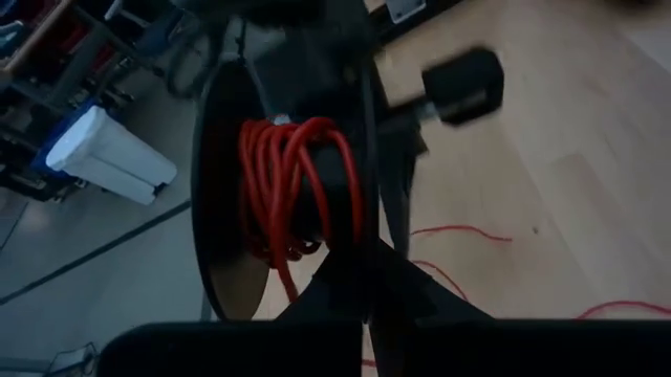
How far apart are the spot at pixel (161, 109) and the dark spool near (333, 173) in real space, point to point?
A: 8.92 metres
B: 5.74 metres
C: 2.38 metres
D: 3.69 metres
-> D
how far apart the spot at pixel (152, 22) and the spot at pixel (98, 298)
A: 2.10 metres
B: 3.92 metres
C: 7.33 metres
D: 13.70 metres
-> A
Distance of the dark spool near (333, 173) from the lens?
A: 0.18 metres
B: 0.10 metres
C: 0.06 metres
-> B
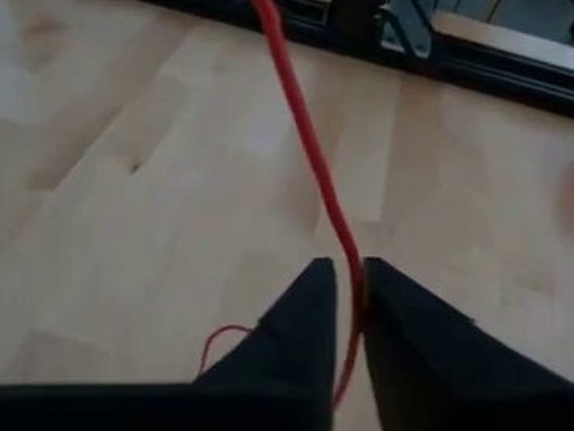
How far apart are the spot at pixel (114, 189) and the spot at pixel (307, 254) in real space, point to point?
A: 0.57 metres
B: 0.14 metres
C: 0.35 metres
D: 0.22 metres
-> B
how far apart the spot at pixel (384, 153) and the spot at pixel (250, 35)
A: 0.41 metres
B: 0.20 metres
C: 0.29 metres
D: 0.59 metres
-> B
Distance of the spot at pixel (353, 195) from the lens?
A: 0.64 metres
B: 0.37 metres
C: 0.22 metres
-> B
